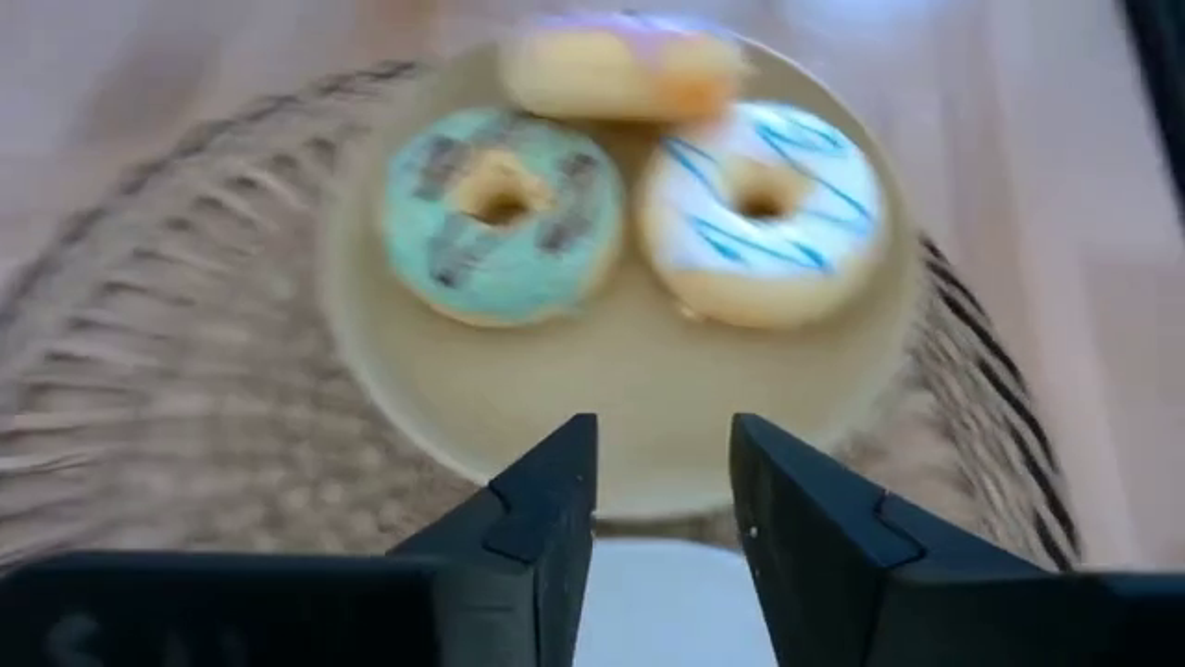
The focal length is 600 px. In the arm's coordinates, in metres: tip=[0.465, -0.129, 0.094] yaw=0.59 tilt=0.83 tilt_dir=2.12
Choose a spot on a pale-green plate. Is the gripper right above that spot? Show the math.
Pale-green plate: pixel (630, 417)
Going straight down, the gripper lands at: (627, 511)
Offset right in the picture ~ 0.003 m
Offset up in the picture ~ 0.035 m
Picture right, in the arm's axes = (cos(yaw), sin(yaw)) = (cos(0.59), sin(0.59)) = (0.831, 0.556)
Picture up, in the arm's axes = (-sin(yaw), cos(yaw)) = (-0.556, 0.831)
Move = offset right * picture right + offset up * picture up = 0.003 * (0.831, 0.556) + 0.035 * (-0.556, 0.831) = (-0.017, 0.031) m
Goal = tip + move = (0.465, -0.129) + (-0.017, 0.031) = (0.448, -0.098) m
Distance to move = sqrt((-0.017)**2 + 0.031**2) = 0.035 m
Lined up (within 0.02 m)? 0.035 >= 0.02, so no
